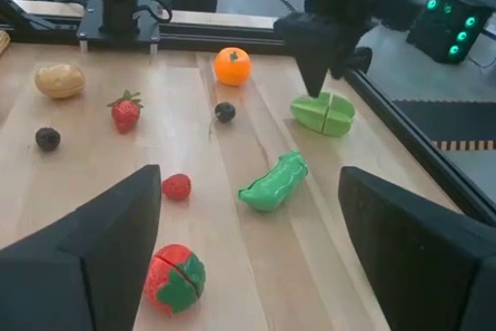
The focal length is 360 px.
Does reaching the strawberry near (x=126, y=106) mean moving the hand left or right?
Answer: left
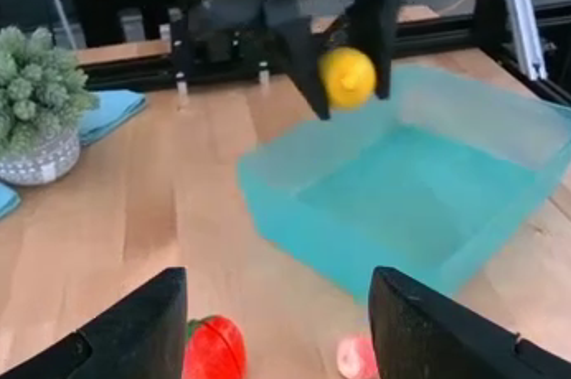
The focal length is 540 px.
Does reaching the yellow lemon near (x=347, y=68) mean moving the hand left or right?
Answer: right
